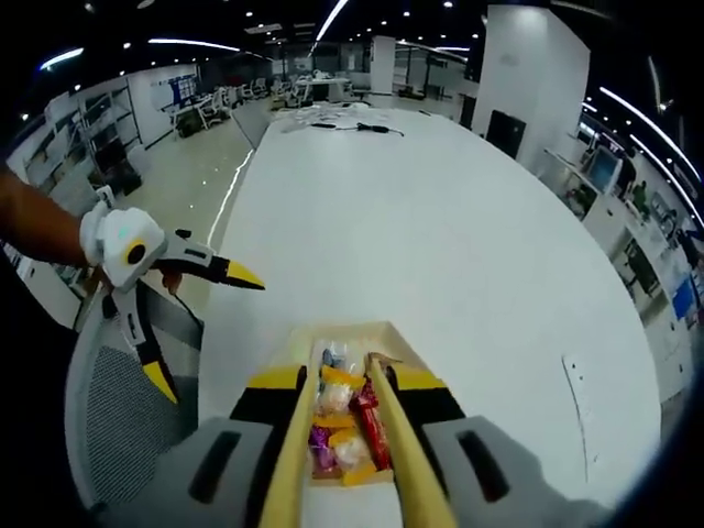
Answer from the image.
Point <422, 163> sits 0.675 meters from the camera.
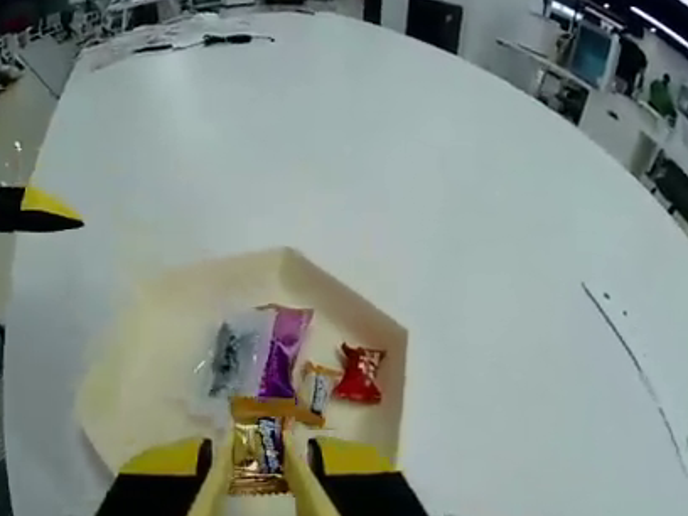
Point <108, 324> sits 0.235 meters from the camera.
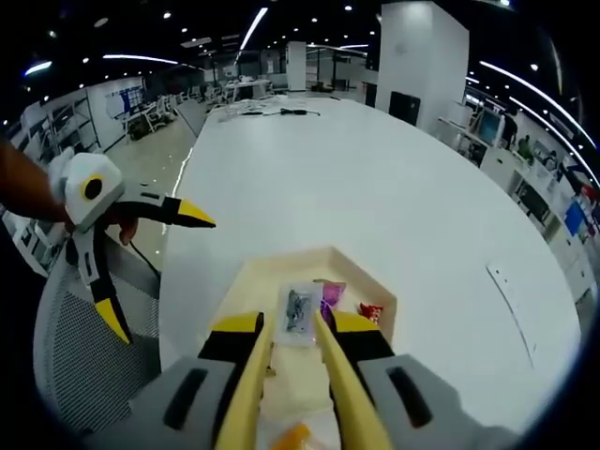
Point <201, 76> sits 4.088 meters from the camera.
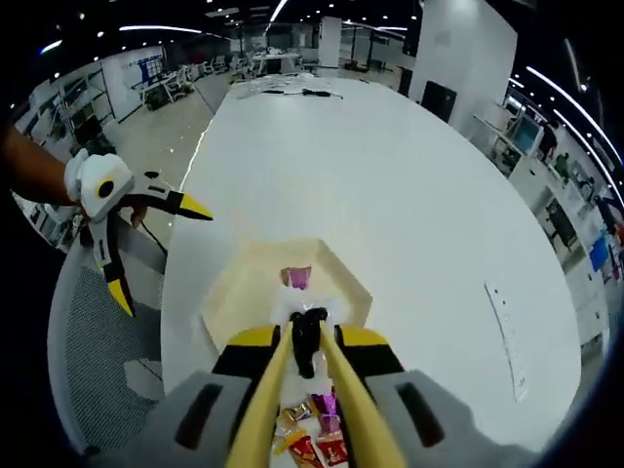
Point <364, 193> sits 0.410 meters from the camera.
